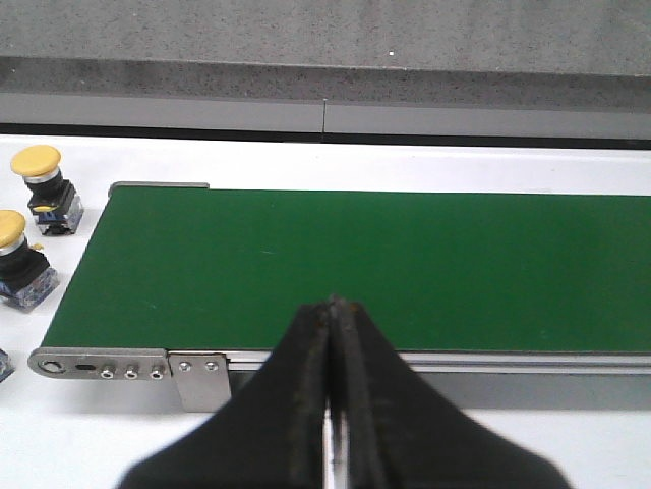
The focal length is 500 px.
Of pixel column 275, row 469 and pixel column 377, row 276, pixel column 377, row 276 is lower.
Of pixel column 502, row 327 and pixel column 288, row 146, pixel column 502, row 327 is higher.
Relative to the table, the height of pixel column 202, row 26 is 10 centimeters.
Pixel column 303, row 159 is 0 centimeters above the table.
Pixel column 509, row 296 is 7 centimeters above the table.
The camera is 33 centimeters above the table.
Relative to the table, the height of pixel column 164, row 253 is 7 centimeters.
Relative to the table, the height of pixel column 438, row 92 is 7 centimeters.
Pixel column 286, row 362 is 26 centimeters above the table.
